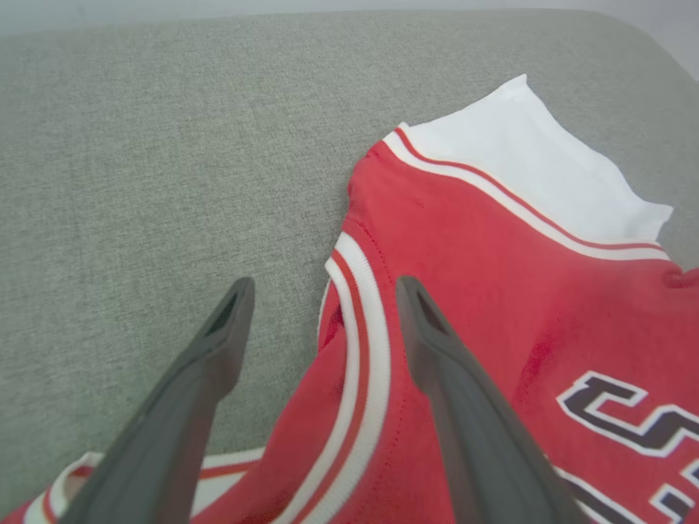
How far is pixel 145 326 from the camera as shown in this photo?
0.13 metres

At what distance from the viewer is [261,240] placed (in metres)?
0.16

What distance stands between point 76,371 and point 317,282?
9.6cm

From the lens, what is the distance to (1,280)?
121 millimetres

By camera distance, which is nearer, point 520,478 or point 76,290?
point 520,478

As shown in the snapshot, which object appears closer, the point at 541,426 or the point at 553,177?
the point at 541,426

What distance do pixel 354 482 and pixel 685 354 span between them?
0.459ft

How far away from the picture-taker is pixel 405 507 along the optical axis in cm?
10.6

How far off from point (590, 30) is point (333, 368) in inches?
16.63

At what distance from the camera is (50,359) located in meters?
0.11

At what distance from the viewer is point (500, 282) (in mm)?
155

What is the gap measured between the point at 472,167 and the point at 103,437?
206 millimetres

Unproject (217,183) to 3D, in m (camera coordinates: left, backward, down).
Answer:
(0.062, -0.164, -0.037)

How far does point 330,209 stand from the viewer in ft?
0.56

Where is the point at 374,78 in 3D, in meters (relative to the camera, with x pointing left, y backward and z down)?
(-0.016, -0.229, -0.116)

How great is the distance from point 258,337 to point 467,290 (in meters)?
0.09

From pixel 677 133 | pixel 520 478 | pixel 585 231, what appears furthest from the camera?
pixel 677 133

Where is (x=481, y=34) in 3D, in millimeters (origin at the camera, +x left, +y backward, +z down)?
(-105, -291, -181)

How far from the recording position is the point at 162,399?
6.5 centimetres

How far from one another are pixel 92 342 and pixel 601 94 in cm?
37.7

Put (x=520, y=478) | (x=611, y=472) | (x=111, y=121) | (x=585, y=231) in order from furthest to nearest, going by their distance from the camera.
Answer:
1. (x=585, y=231)
2. (x=111, y=121)
3. (x=611, y=472)
4. (x=520, y=478)

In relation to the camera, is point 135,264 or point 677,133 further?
point 677,133

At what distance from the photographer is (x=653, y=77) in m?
0.34
